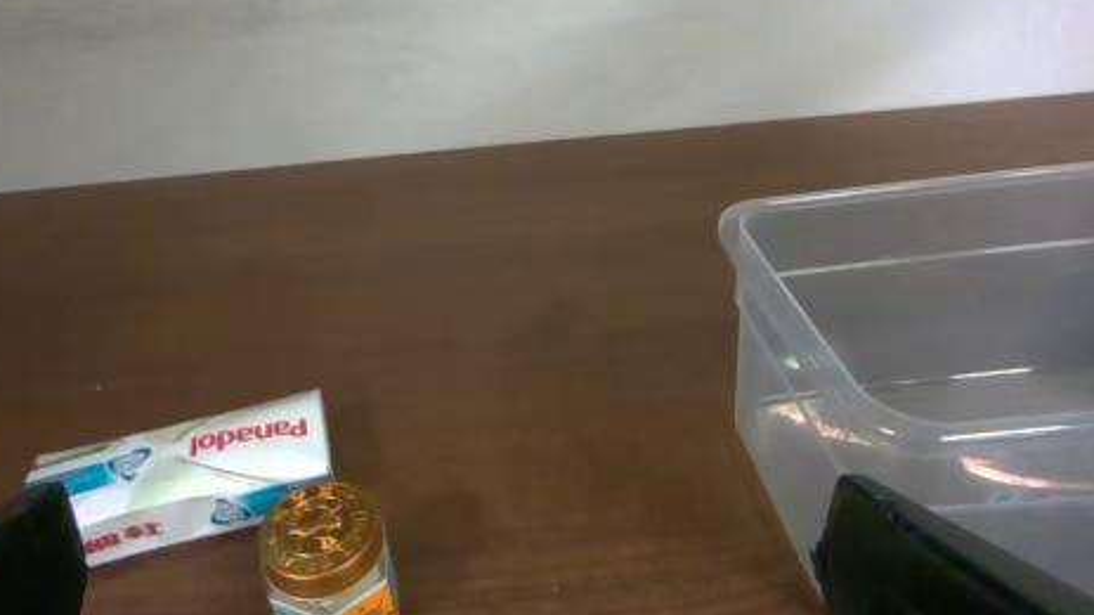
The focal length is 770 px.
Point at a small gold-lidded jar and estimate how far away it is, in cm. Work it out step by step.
Position in the image: (327, 564)
Edge pixels: (267, 589), (392, 562)
Apparent span = √((392 - 267)² + (589 - 562)²) = 128 px
Real span ≈ 4.0 cm
Depth = focal length · real span / apparent span = 770 · 4.0 / 128 = 24.1 cm
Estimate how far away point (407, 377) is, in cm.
38.5
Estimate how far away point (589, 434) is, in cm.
33.8
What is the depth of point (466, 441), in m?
0.34
